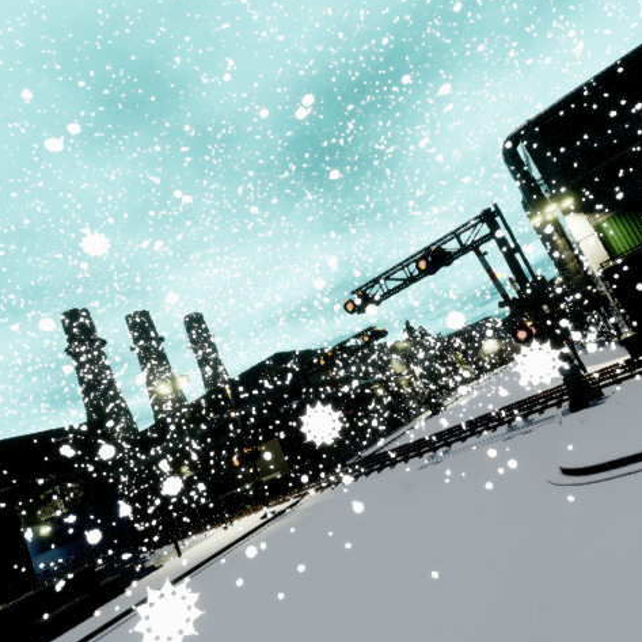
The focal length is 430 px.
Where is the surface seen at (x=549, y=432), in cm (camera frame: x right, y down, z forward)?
(859, 426, 1603)

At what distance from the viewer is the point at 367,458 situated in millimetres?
30881

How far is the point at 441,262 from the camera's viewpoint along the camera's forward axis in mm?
20112

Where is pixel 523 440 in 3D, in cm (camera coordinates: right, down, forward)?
(786, 472, 1653)

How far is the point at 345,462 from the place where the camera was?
36.6 metres

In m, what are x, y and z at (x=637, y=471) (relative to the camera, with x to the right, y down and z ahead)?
(6.59, 3.17, 8.79)

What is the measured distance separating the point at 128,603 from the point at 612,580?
17.4 metres

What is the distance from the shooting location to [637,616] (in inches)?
185

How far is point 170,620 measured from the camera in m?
1.23

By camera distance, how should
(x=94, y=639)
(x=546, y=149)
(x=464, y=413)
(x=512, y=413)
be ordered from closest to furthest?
(x=94, y=639) → (x=512, y=413) → (x=546, y=149) → (x=464, y=413)

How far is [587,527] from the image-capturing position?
7.34 meters

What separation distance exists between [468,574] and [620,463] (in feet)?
15.0

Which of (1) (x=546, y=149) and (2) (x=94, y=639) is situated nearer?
(2) (x=94, y=639)

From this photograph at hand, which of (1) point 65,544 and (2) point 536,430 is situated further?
(1) point 65,544

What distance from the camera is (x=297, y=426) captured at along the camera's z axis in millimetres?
36586

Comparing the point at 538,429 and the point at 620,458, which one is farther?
the point at 538,429

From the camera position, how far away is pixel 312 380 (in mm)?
40579

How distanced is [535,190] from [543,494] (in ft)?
79.3

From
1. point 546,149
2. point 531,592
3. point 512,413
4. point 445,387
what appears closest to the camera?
point 531,592

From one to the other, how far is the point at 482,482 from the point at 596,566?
7.23 metres

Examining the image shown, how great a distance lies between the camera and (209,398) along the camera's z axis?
41.5 meters

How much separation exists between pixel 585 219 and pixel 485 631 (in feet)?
88.2

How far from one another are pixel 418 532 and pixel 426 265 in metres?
12.4
